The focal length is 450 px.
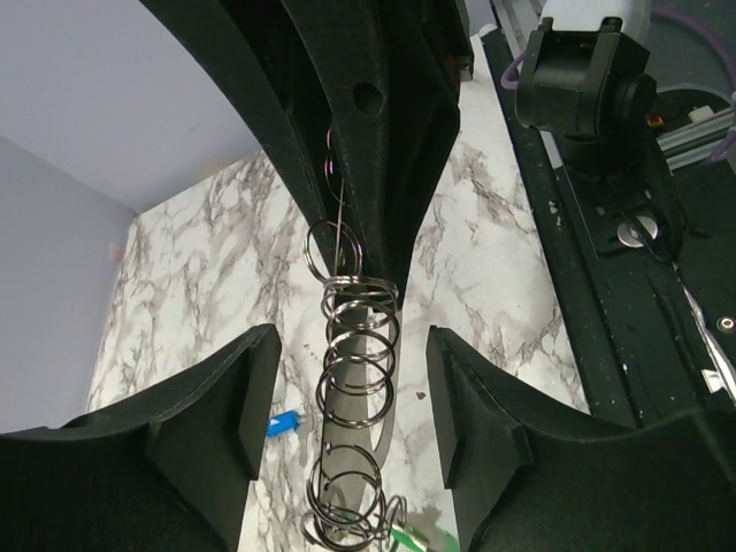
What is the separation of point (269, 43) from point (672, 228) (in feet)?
1.187

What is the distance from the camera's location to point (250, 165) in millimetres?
737

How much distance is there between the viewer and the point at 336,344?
0.456 feet

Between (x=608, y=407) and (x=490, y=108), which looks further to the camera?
(x=490, y=108)

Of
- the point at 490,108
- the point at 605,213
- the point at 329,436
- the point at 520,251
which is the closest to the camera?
the point at 329,436

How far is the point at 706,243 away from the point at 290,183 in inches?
14.00

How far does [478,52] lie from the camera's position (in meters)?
0.575

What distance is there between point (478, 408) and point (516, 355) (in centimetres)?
33.1

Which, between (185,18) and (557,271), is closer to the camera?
(185,18)

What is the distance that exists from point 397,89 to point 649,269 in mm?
315

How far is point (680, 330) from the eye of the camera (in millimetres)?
341

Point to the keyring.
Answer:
[357,385]

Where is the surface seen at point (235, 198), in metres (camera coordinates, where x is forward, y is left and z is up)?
(0.721, 0.219, 0.133)

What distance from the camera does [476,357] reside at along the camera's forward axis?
0.373ft

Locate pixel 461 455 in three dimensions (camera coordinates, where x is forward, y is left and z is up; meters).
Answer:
(0.099, -0.020, -0.039)

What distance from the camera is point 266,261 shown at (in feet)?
2.025

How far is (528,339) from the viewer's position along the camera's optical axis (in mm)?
396

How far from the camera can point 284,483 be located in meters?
0.461
